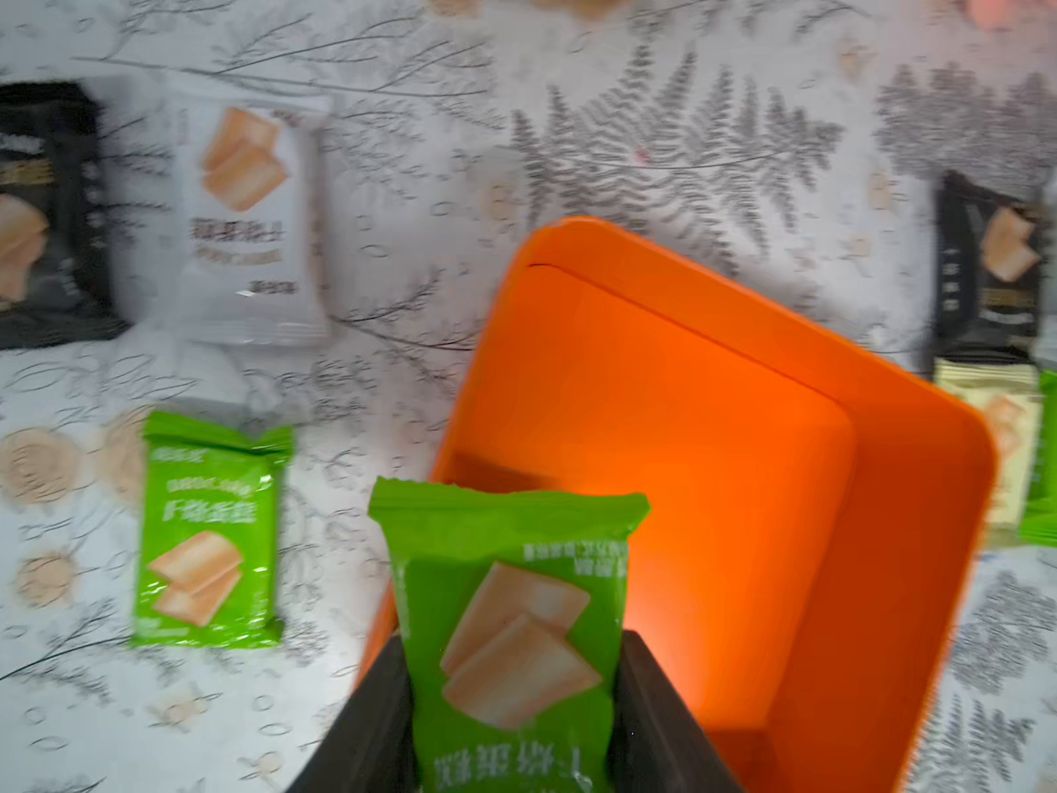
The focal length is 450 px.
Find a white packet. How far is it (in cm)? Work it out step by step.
Pixel: (244, 141)
Endpoints: (249, 89), (249, 343)
Size in pixels = 343 − 89 = 254 px
Physical size ≈ 9.2 cm
Distance from the camera = focal length × physical size ÷ size in pixels = 450 × 9.2 ÷ 254 = 16.3 cm
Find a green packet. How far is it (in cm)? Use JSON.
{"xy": [209, 521], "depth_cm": 16.0}
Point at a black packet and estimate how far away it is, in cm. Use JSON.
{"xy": [16, 136], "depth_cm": 14.6}
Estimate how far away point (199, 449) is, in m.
0.16
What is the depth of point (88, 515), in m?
0.17
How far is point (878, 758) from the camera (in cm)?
15.8
